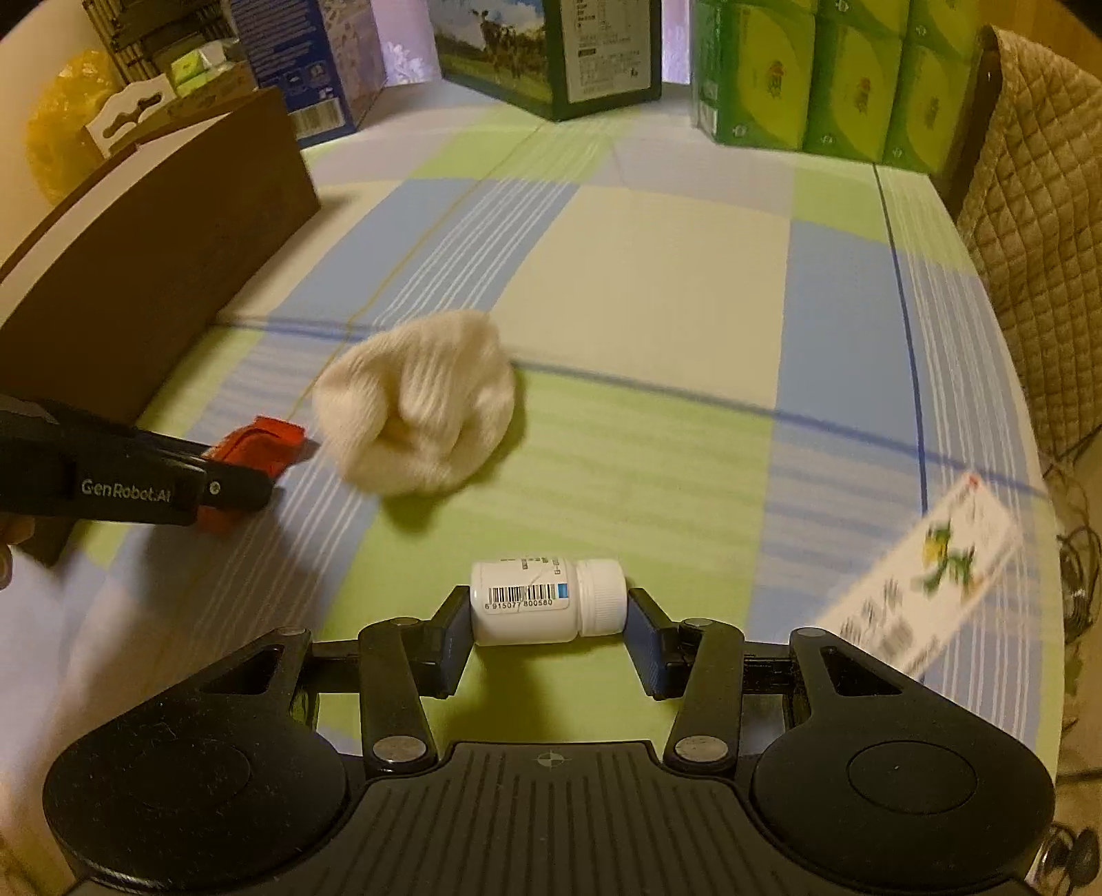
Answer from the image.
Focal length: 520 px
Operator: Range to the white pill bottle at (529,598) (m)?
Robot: about 0.133m
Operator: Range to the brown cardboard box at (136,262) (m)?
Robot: about 0.215m
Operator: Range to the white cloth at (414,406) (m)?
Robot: about 0.177m
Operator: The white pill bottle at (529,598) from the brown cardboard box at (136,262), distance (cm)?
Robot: about 30.3cm
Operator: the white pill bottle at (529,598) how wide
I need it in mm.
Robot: about 23mm
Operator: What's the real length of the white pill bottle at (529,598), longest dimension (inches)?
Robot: about 1.6in
